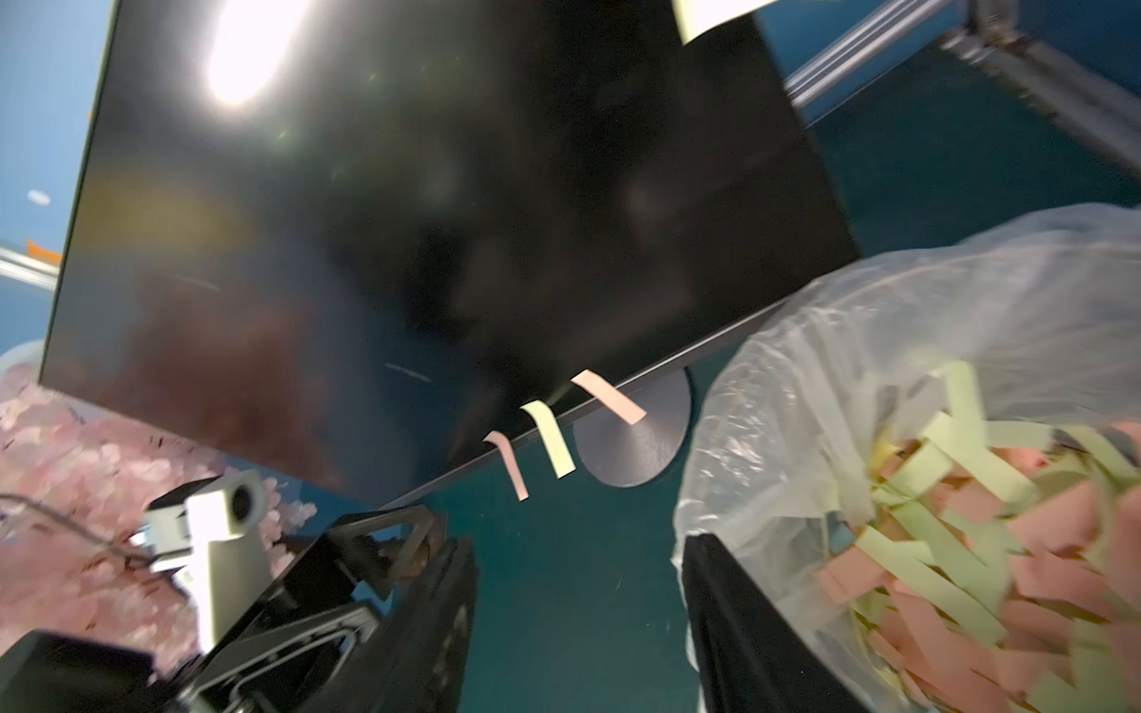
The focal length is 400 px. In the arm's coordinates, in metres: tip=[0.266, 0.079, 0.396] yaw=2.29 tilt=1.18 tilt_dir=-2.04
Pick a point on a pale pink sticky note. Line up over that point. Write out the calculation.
Pale pink sticky note: pixel (588, 379)
Where the gripper would land: (837, 596)
Error right in the image ≈ -0.126 m
Error up in the image ≈ 0.150 m
Image right, in the arm's axes = (cos(yaw), sin(yaw)) = (cos(2.29), sin(2.29)) = (-0.659, 0.752)
Image up, in the arm's axes = (-sin(yaw), cos(yaw)) = (-0.752, -0.659)
Move = error right · image right + error up · image up = -0.126 · (-0.659, 0.752) + 0.150 · (-0.752, -0.659) = (-0.030, -0.194) m
Goal = tip + move = (0.266, 0.079) + (-0.030, -0.194) = (0.236, -0.115) m
Length of the move = √((-0.030)² + (-0.194)²) = 0.196 m
Lined up already (within 0.02 m)? 0.196 ≥ 0.02, so no
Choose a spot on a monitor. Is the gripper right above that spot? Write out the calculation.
Monitor: pixel (410, 209)
Where the gripper would land: (837, 596)
Error right in the image ≈ -0.107 m
Error up in the image ≈ 0.176 m
Image right, in the arm's axes = (cos(yaw), sin(yaw)) = (cos(2.29), sin(2.29)) = (-0.659, 0.752)
Image up, in the arm's axes = (-sin(yaw), cos(yaw)) = (-0.752, -0.659)
Move = error right · image right + error up · image up = -0.107 · (-0.659, 0.752) + 0.176 · (-0.752, -0.659) = (-0.062, -0.196) m
Goal = tip + move = (0.266, 0.079) + (-0.062, -0.196) = (0.204, -0.117) m
Length of the move = √((-0.062)² + (-0.196)²) = 0.206 m
Lined up (within 0.02 m)? 0.206 ≥ 0.02, so no
